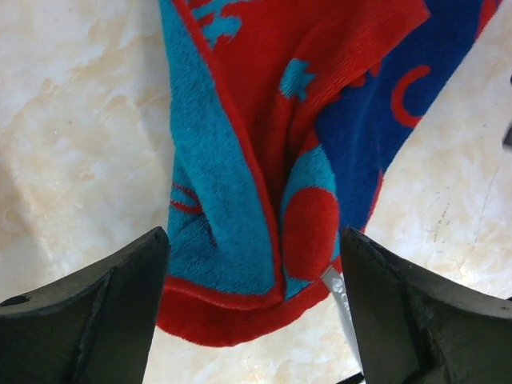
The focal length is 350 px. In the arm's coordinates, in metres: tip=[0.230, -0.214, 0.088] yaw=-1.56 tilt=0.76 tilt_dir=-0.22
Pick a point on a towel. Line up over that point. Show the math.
Towel: at (308, 78)
Where the gripper would land: (238, 219)
Error right in the image: about 0.040 m
Error up in the image: about 0.077 m
Image right, in the arm's axes = (cos(yaw), sin(yaw)) = (cos(-1.56), sin(-1.56)) = (0.011, -1.000)
Image up, in the arm's axes = (-sin(yaw), cos(yaw)) = (1.000, 0.011)
Move = error right * image right + error up * image up = 0.040 * (0.011, -1.000) + 0.077 * (1.000, 0.011) = (0.077, -0.039) m
Goal = tip + move = (0.230, -0.214) + (0.077, -0.039) = (0.307, -0.253) m
Distance to move = sqrt(0.077^2 + (-0.039)^2) = 0.086 m
Lined up before the move (within 0.02 m)? 0.086 >= 0.02, so no
